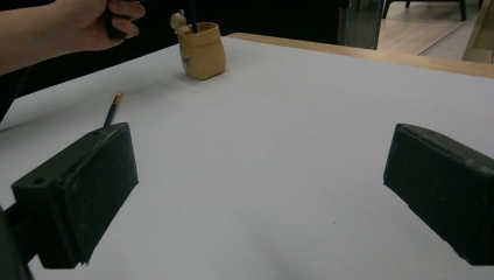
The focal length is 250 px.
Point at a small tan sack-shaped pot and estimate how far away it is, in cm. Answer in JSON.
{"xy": [203, 55], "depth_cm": 40.7}
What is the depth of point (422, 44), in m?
2.200
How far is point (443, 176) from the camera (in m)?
0.070
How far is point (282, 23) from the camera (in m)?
1.473
